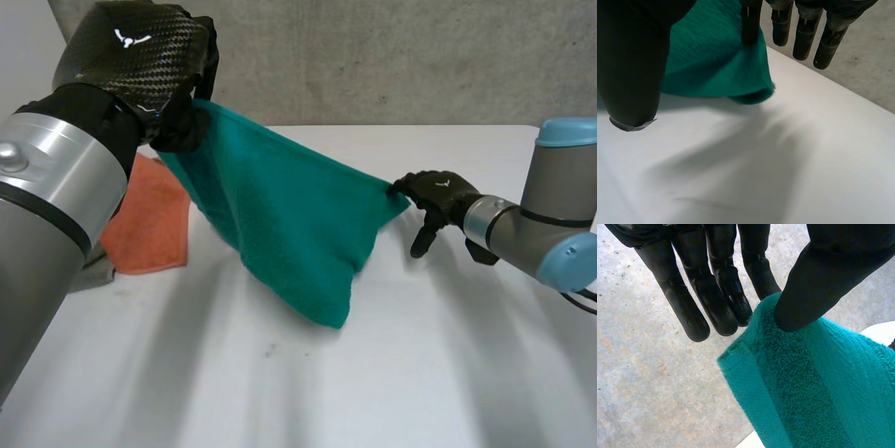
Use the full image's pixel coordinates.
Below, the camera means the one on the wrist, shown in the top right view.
What is the Euclidean distance between the surface at <684, 125> and the surface at <836, 113>? Round it. Reply in plain English. Approximately 27 cm.
Check whether the surface at <754, 169> lies at a greater depth than the surface at <652, 177>. Yes.
Say the depth of the surface at <708, 177>. Round it. Reply in plain English. The surface at <708, 177> sits about 15 cm away.
I'm trying to figure out if the surface at <872, 151> or the surface at <836, 113> is closer to the camera. Which? Reply in plain English. That's the surface at <872, 151>.
Which is closer to where the photo was taken from, the surface at <675, 172> or the surface at <684, 125>? Reply in plain English. The surface at <675, 172> is in front.
Work out how far the surface at <708, 177> is from the surface at <872, 151>. Round it. Reply in plain English. About 24 cm apart.
Give the 3D distance separating the surface at <754, 169> and the surface at <652, 177>. Round it. Reply in plain English. It's about 8 cm.
